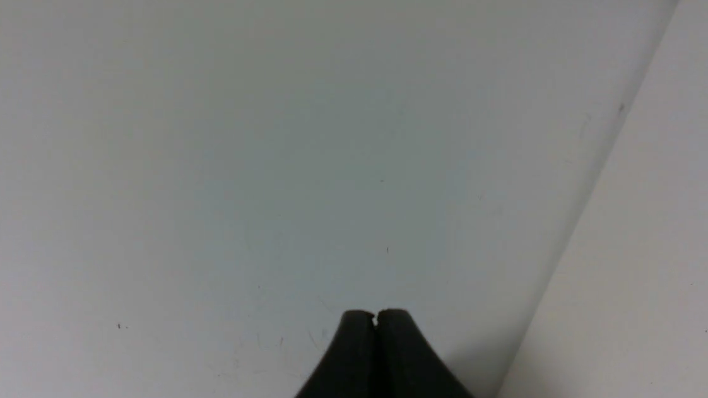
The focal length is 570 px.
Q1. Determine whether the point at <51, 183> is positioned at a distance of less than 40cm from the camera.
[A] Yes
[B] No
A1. B

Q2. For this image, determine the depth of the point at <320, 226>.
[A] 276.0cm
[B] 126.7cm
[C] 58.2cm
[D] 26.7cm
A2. C

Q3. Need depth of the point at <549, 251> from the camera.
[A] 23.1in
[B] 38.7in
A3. A

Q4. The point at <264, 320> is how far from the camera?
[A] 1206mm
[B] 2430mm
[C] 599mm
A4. C

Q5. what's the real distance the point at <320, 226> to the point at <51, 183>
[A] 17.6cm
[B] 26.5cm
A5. B

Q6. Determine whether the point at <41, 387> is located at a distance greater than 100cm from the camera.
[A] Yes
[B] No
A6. B

